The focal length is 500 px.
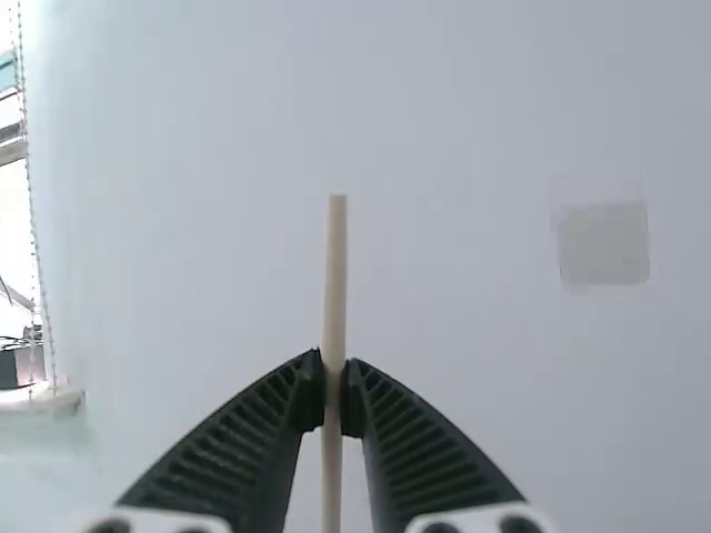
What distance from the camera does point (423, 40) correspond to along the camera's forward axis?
390 mm

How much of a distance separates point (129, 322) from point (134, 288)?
3.8 cm

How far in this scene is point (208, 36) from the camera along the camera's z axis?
0.462 metres

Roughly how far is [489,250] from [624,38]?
166mm

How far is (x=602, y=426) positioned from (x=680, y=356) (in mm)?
71

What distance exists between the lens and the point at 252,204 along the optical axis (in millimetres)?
454

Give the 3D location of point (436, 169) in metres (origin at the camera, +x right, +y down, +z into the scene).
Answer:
(0.066, -0.072, 0.391)

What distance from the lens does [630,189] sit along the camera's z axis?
13.39 inches

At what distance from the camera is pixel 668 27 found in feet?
1.069

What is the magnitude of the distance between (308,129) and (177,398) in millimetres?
297

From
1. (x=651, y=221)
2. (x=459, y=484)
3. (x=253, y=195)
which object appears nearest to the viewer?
(x=459, y=484)

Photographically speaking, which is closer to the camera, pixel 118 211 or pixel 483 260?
pixel 483 260

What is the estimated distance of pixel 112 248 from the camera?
0.526 meters

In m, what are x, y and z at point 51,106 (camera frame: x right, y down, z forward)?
(-0.326, -0.170, 0.552)

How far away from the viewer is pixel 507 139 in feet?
1.214

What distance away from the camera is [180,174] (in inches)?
19.08

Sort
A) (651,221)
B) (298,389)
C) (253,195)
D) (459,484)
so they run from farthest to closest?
(253,195) > (651,221) > (298,389) > (459,484)

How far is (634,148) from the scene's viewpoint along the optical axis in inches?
13.28

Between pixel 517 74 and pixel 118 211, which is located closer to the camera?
pixel 517 74

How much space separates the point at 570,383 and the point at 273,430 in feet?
1.054

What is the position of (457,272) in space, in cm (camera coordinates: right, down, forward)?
(8.2, 0.8, 39.0)

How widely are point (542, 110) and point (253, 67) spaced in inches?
9.60

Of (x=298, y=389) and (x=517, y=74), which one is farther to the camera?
(x=517, y=74)
